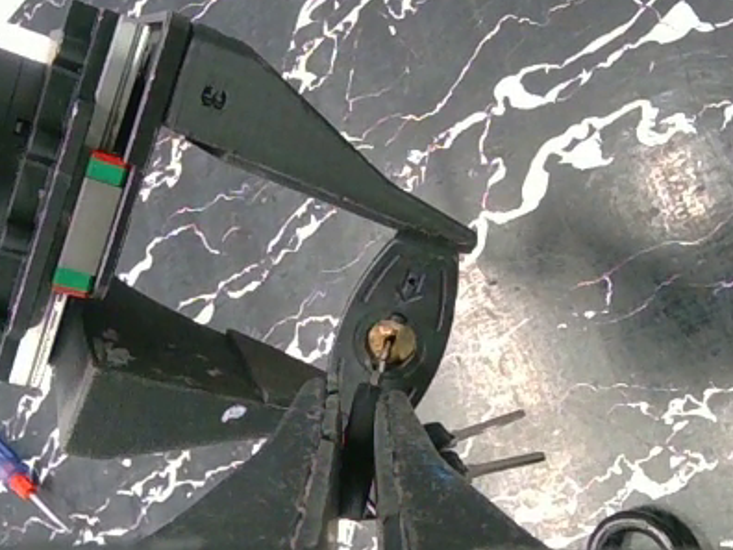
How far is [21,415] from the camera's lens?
0.631m

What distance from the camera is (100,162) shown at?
159mm

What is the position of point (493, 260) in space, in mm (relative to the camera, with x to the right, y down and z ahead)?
(59, -7, 374)

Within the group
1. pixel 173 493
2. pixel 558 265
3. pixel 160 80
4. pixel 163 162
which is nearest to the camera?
pixel 160 80

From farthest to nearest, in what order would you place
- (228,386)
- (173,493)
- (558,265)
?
1. (173,493)
2. (558,265)
3. (228,386)

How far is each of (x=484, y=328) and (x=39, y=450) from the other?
0.400 m

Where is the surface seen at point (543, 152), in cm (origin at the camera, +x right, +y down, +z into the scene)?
(8.0, -5.5, 36.3)

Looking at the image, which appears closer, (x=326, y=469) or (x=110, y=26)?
(x=326, y=469)

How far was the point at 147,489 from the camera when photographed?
1.711 feet

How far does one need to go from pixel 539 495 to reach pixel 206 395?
21.4 cm

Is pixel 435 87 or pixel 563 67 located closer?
pixel 563 67

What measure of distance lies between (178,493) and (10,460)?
0.205m

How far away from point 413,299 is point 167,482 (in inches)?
14.83

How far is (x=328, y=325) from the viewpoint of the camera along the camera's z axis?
0.434 metres

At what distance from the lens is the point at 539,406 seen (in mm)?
352

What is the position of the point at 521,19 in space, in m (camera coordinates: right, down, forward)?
(0.072, -0.119, 0.377)

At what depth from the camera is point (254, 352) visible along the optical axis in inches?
8.19

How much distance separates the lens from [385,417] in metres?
0.122

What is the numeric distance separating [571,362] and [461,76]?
149 mm

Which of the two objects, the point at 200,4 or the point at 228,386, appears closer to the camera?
the point at 228,386

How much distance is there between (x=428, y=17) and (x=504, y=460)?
0.729ft

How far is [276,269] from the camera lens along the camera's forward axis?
1.520 ft

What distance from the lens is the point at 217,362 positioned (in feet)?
0.647
